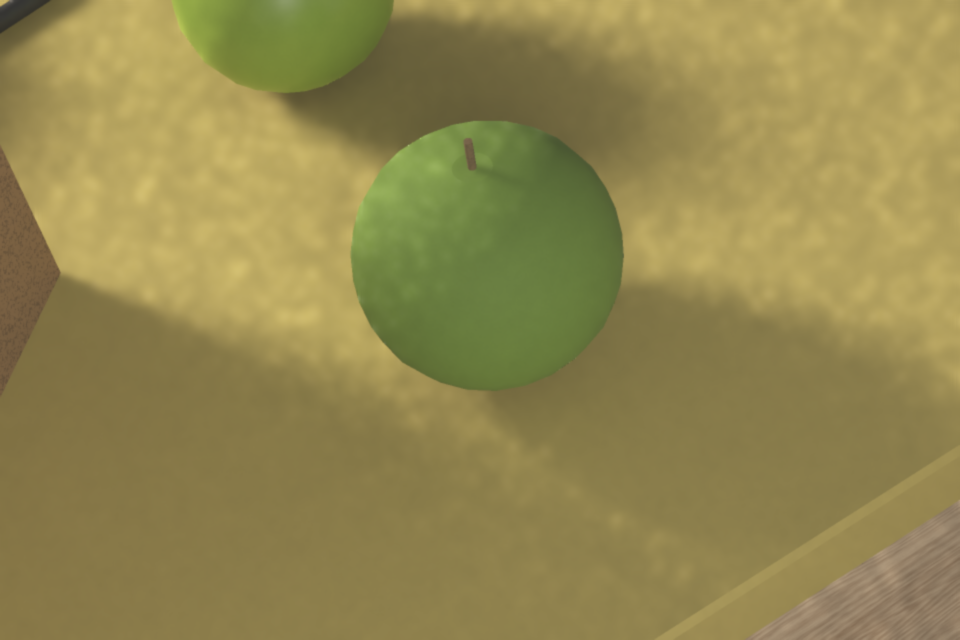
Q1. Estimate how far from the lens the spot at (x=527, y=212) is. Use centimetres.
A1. 45.2 centimetres

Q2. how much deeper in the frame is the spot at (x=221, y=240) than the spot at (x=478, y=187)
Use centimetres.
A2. 10.0 centimetres

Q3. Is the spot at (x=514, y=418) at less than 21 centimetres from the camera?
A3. no

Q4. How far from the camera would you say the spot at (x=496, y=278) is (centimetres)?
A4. 44.9 centimetres

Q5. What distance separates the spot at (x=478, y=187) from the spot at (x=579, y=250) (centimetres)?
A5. 3.3 centimetres

